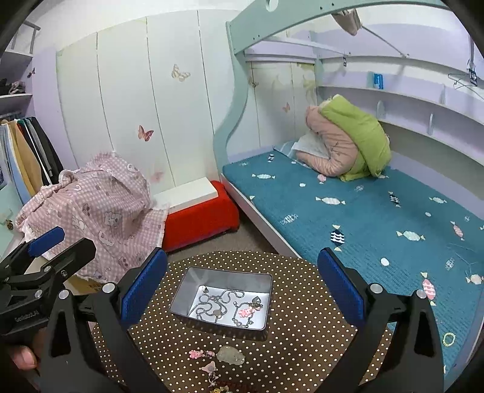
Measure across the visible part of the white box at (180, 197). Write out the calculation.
True span ≈ 44.9 cm
Endpoints: (155, 206), (213, 186)
Span in pixels = sqrt((213 - 155)^2 + (206 - 186)^2) = 61 px
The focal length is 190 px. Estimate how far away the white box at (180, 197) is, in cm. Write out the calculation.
Distance = focal length * true span / span in pixels = 190 * 44.9 / 61 = 139.9 cm
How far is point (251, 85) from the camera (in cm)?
134.5
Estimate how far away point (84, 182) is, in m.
0.649
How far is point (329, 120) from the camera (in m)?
1.085
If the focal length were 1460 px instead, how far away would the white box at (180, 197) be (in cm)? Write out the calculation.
Distance = focal length * true span / span in pixels = 1460 * 44.9 / 61 = 1074.7 cm
